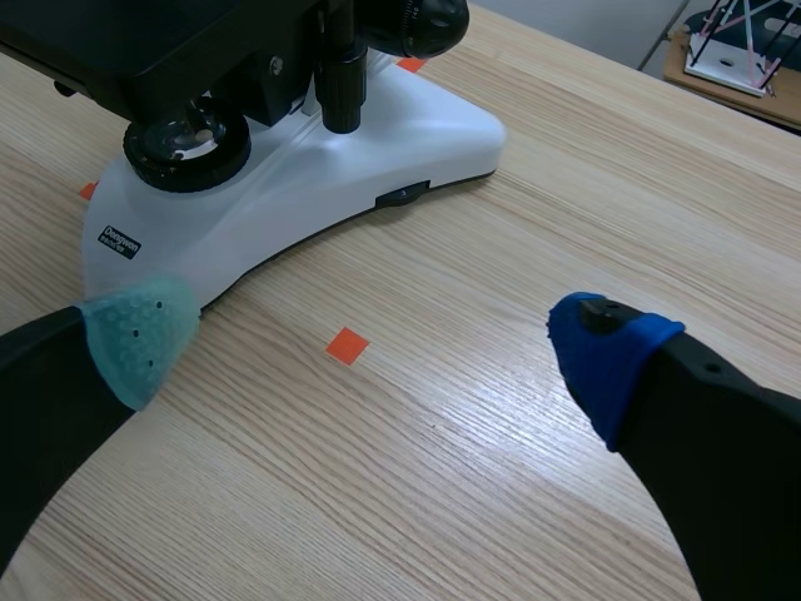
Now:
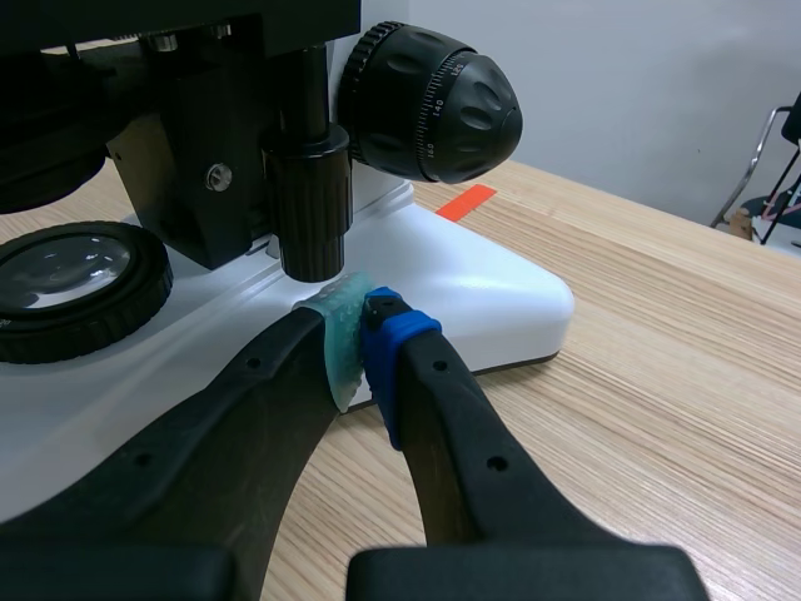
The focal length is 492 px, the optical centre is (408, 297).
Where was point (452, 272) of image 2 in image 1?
[421, 118]
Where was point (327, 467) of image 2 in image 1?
[351, 250]
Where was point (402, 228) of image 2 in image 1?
[386, 86]
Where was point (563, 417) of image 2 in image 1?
[497, 212]
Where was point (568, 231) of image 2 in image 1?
[509, 71]
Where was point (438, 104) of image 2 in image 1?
[415, 10]
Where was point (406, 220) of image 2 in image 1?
[389, 79]
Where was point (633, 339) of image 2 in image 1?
[548, 159]
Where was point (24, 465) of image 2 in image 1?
[202, 247]
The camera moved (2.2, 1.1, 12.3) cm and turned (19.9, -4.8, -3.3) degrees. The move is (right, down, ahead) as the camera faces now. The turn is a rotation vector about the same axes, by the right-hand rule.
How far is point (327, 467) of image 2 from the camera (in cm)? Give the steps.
Match in image 1: (351, 250)
Lens distortion: small
Corrected for the turn = (351, 250) rotated by (-19.9, 4.8, 3.3) degrees = (390, 421)
Parallax in x = 390 - 327 = 63 px
Pixels from centre = 390 - 408 = -18 px
Depth = (focal length · move right - pixels from centre · move ahead) / parallax = (492 · 2.2 - (-18) · 12.3) / 63 = (1082.4 - (-221.4)) / 63 = 1303.8 / 63 = 20.7 cm
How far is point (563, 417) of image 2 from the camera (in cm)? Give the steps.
Match in image 1: (497, 212)
Lens distortion: small
Corrected for the turn = (497, 212) rotated by (-19.9, 4.8, 3.3) degrees = (541, 391)
Parallax in y = 391 - 417 = -26 px
Pixels from centre = 391 - 297 = 94 px
Depth = (focal length · move down - pixels from centre · move ahead) / parallax = (492 · 1.1 - 94 · 12.3) / (-26) = (541.2 - 1156.2) / (-26) = -615 / (-26) = 23.7 cm
